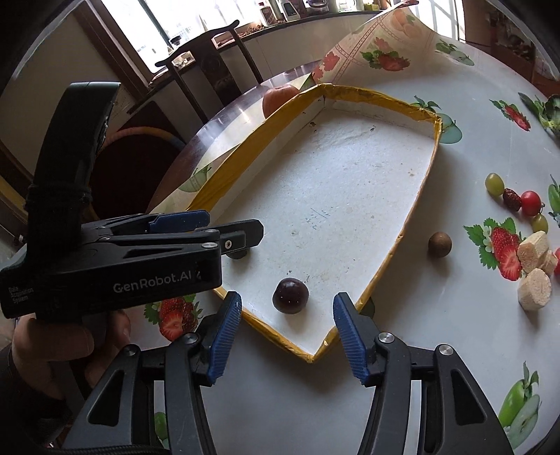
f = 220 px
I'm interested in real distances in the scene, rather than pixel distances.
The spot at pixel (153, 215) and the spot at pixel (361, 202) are 7.5 inches apart.
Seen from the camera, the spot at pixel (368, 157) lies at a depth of 8.8 inches.
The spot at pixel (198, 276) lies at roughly 3.1 inches from the camera.
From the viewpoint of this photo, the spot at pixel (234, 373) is 6.4 inches away.
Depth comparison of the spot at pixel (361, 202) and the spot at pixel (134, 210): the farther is the spot at pixel (134, 210).
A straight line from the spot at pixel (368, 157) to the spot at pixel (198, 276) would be 8.8 inches long.
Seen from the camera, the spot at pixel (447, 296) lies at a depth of 5.4 inches.
